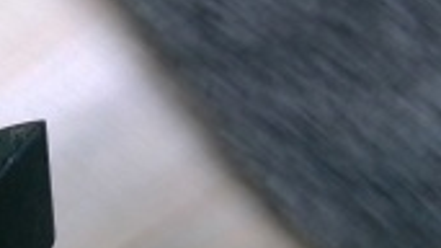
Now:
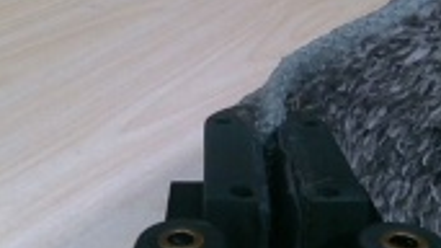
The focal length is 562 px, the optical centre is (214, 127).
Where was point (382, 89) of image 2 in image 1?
moved
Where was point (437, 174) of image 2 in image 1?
moved
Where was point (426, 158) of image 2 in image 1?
moved
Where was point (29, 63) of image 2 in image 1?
out of view
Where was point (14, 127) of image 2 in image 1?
out of view
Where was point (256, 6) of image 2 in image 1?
out of view
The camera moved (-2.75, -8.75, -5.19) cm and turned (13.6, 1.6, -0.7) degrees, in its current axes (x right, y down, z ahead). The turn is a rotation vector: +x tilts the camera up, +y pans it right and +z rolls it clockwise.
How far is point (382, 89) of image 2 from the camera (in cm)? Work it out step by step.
In image 1: it moved, so can't triangulate
Estimated depth ≈ 13.7 cm
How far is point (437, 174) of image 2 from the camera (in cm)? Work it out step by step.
In image 1: it moved, so can't triangulate
Estimated depth ≈ 14.8 cm
